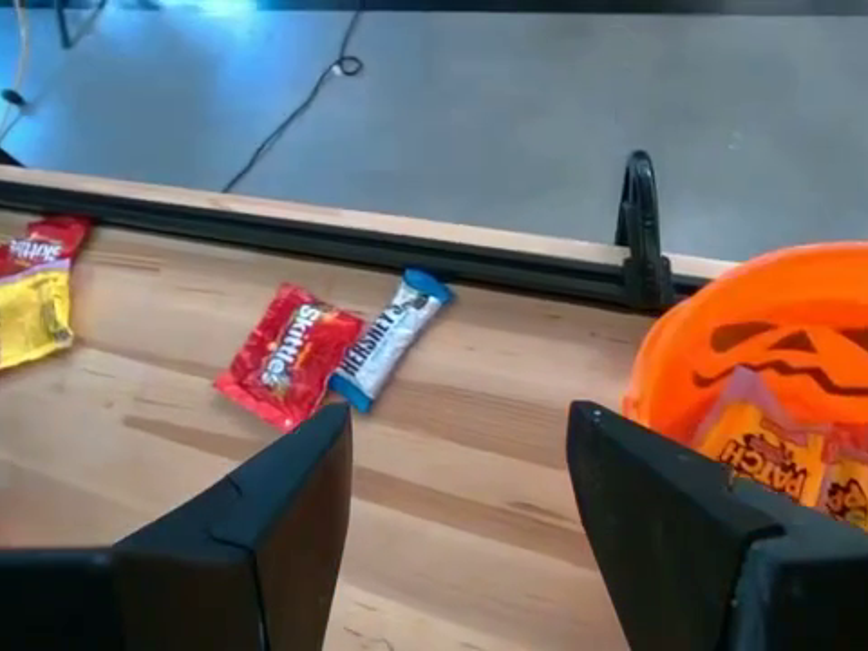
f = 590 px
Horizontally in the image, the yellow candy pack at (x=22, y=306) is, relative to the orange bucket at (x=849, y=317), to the left.
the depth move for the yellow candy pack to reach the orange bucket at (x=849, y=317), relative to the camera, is closer
